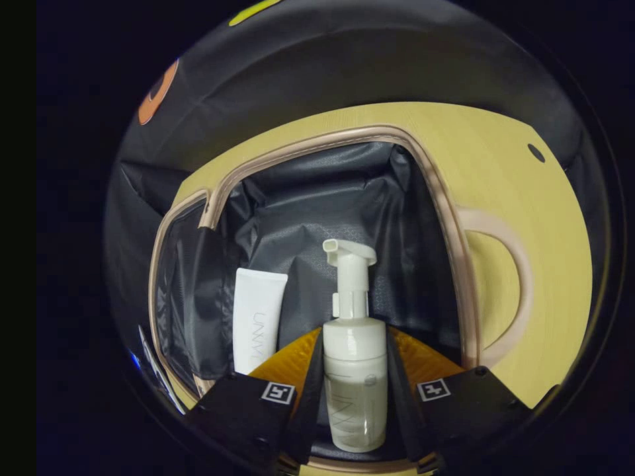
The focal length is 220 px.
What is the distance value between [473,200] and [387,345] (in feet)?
0.80

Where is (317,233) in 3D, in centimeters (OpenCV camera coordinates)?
(0.0, -0.7, 24.2)

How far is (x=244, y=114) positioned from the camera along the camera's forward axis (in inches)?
14.21

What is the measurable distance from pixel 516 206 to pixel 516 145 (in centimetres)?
18.5

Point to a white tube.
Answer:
[256, 317]

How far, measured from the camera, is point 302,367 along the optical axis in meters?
0.09

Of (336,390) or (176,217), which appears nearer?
(336,390)

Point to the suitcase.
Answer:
(440, 218)

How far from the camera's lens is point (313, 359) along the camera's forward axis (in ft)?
0.33

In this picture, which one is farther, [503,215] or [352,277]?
[503,215]

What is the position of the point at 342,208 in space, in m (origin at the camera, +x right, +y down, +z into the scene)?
(0.029, -0.039, 0.246)

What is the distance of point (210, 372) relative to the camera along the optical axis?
17.4cm

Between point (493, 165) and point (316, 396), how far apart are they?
0.39 meters

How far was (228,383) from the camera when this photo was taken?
68 millimetres

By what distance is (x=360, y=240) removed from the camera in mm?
219

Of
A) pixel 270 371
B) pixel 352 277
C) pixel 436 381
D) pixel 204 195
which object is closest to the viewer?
pixel 436 381

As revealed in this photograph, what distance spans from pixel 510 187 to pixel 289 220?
32.4 centimetres

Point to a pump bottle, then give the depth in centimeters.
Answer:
(354, 369), 9.6 centimeters

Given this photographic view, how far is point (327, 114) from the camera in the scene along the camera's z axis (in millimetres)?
391

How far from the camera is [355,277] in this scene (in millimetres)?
126
